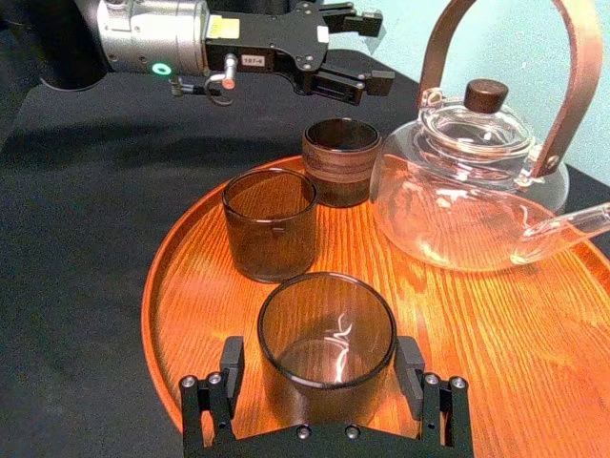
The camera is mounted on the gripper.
distance camera point 559,88

approximately 41 cm

distance camera the tray at pixel 477,315

approximately 25 cm

distance camera point 45,186

approximately 38 cm

distance camera point 468,143

approximately 25 cm

distance camera point 526,116

approximately 46 cm

distance camera point 105,106

approximately 55 cm

Camera-to-point 337,113 range?

approximately 52 cm

